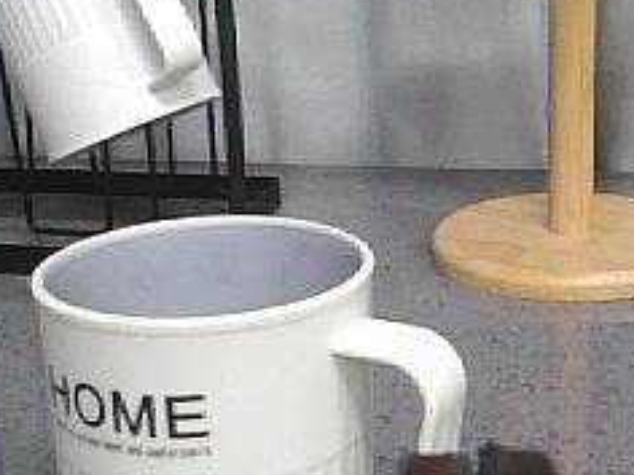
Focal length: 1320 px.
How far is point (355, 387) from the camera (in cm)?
31.7
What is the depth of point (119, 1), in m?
0.571
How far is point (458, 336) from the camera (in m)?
0.538
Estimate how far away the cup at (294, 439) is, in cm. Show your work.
Physical size: about 9.7 cm
Opposite edges: (60, 473), (464, 416)
Size in pixels = sqrt((464 - 60)^2 + (473 - 416)^2) = 408 px
Depth = focal length * physical size / size in pixels = 1320 * 9.7 / 408 = 31.4 cm
